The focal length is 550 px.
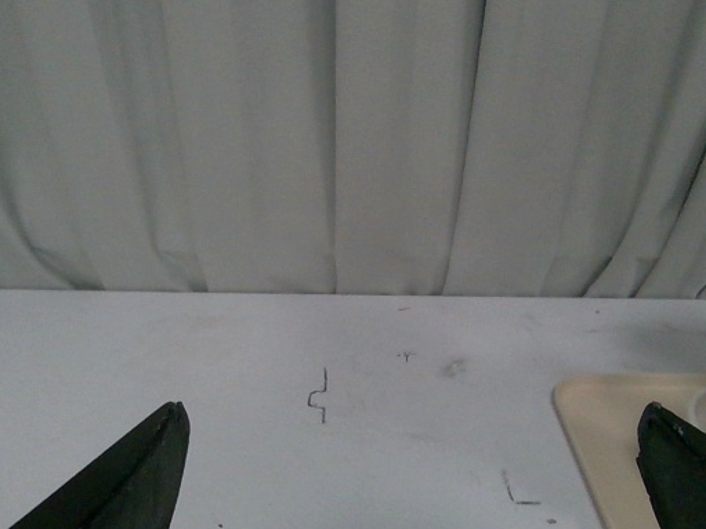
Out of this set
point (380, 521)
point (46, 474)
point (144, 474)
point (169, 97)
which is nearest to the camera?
point (144, 474)

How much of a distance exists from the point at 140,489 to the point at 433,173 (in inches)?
18.03

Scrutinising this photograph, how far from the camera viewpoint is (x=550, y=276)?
0.591 metres

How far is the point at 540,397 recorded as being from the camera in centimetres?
47.1

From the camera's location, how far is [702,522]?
82mm

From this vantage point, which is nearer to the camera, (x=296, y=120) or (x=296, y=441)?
(x=296, y=441)

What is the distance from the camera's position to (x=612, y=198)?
537 mm

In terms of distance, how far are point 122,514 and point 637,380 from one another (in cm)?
50.0

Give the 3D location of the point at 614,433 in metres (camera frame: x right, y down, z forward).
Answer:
(0.208, 0.134, 0.432)

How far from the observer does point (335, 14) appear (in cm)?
44.7

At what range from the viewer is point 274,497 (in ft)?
1.241

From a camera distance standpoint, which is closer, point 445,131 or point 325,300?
point 445,131

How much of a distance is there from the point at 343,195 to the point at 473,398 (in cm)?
21.9

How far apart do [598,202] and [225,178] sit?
359mm

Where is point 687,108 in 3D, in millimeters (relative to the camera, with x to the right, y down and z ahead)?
(289, -135, 480)

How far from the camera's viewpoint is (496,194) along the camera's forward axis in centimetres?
52.0

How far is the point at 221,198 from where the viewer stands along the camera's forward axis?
528 mm

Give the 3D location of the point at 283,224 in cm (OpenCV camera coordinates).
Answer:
(-6.8, -3.9, 54.8)

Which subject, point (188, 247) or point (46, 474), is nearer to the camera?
point (46, 474)

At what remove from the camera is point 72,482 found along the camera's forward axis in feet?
0.247

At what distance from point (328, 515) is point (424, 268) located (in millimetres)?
286

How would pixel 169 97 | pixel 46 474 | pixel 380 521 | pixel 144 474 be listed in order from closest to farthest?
1. pixel 144 474
2. pixel 380 521
3. pixel 46 474
4. pixel 169 97

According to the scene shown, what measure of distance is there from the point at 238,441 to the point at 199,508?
0.212ft
